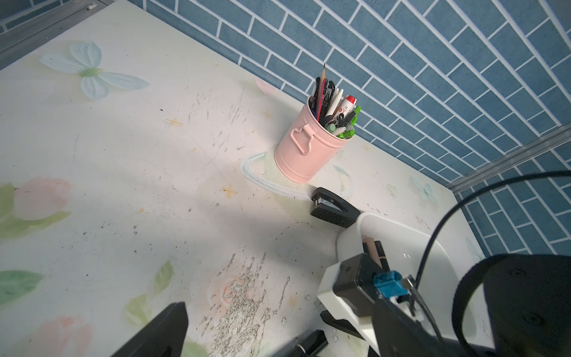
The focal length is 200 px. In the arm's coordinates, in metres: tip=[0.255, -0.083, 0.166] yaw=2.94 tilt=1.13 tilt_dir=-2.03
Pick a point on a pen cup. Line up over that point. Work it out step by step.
Pen cup: pixel (308, 146)
Spot straight below the gripper: (205, 322)
Error right in the image ~ 0.098 m
Error up in the image ~ 0.221 m
Image right, in the arm's axes = (cos(yaw), sin(yaw)) = (cos(2.94), sin(2.94)) = (-0.980, 0.200)
Image up, in the arm's axes = (-sin(yaw), cos(yaw)) = (-0.200, -0.980)
Move = error right * image right + error up * image up = 0.098 * (-0.980, 0.200) + 0.221 * (-0.200, -0.980) = (-0.140, -0.197) m
New position = tip + move = (0.255, -0.083) + (-0.140, -0.197) = (0.115, -0.280) m
Length of the move = sqrt((-0.140)**2 + (-0.197)**2) = 0.242 m
Lined up already (within 0.02 m)? 0.242 >= 0.02, so no
